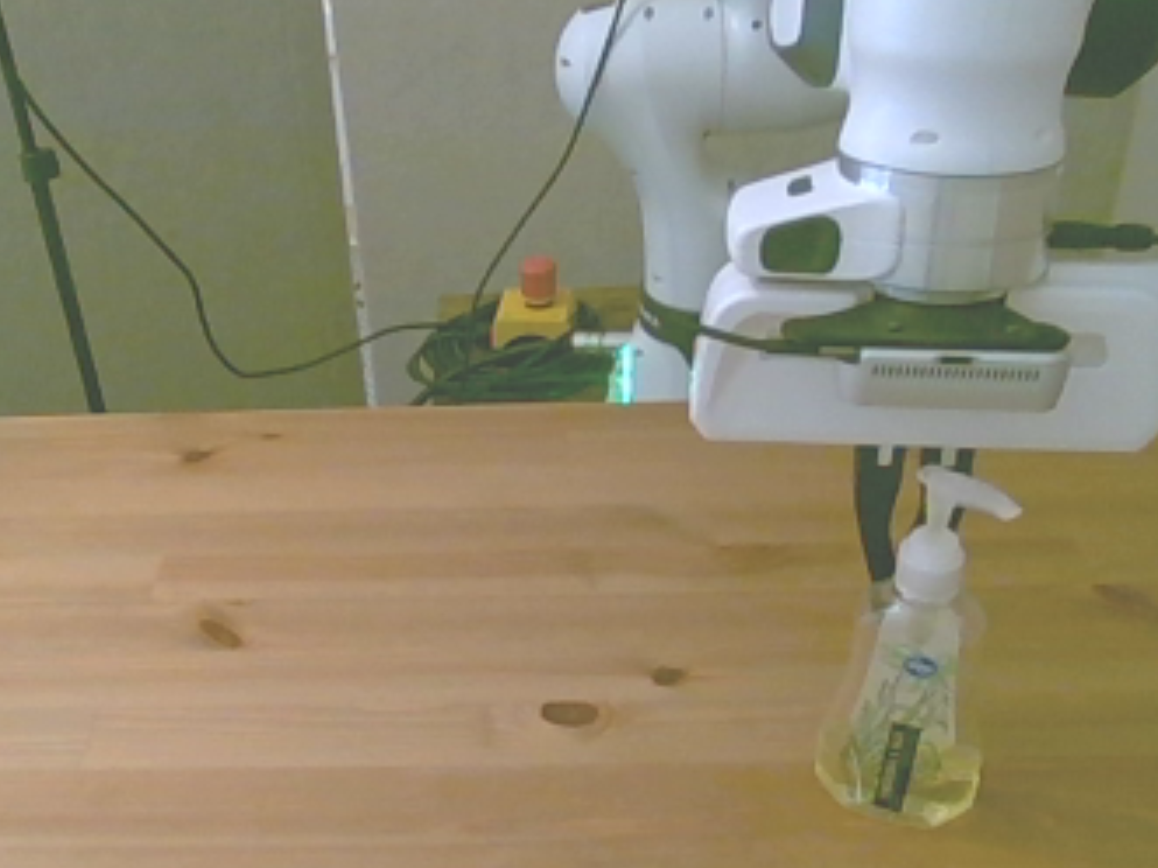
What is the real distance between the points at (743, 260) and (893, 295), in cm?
6.4
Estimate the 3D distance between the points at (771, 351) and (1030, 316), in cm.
10.4
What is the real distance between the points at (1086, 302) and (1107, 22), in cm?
12.0
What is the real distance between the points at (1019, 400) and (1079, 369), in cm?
2.6
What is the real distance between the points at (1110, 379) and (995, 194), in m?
0.106
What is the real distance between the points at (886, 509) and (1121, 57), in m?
0.213
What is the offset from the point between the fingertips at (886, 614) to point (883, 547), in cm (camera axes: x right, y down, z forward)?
-0.9, -3.2, -2.8
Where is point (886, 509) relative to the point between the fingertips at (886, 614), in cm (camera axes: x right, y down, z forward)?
-1.0, -5.0, -3.8
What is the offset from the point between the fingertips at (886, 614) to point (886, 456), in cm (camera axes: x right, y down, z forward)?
-1.4, -7.3, -4.9
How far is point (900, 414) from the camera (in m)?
0.589
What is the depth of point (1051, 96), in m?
0.514
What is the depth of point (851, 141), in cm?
54.0
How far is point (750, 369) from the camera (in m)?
0.589
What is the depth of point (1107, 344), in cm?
56.6
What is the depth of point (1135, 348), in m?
0.562
